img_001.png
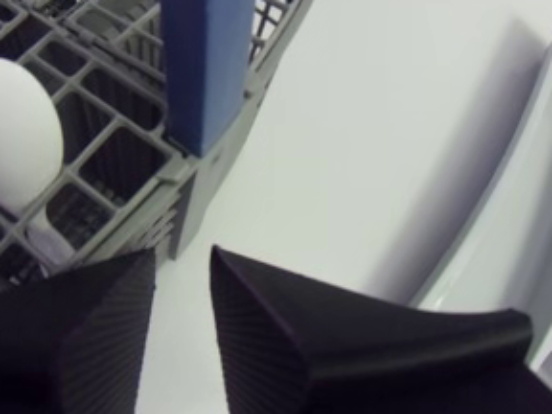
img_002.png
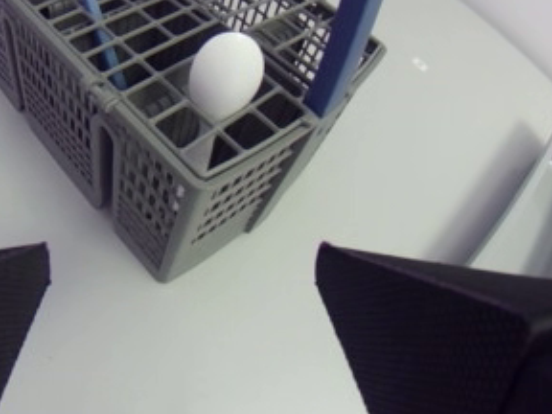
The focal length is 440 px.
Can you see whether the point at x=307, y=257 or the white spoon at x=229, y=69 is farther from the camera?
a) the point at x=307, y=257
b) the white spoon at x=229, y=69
a
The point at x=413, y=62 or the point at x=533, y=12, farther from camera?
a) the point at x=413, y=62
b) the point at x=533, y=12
b
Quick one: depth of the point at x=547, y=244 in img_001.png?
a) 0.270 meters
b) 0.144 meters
a
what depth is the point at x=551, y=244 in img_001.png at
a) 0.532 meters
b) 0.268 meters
b
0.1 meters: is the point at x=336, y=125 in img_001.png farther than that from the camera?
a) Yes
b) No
a
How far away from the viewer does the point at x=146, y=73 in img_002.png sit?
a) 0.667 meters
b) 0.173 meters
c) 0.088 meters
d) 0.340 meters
b
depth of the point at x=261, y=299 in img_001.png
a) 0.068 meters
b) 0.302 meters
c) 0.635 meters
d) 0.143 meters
a
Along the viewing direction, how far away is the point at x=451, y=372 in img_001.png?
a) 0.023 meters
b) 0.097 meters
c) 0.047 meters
c
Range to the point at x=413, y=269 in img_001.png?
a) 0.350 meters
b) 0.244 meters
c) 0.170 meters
b
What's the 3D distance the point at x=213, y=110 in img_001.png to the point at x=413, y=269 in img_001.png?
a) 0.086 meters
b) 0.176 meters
b
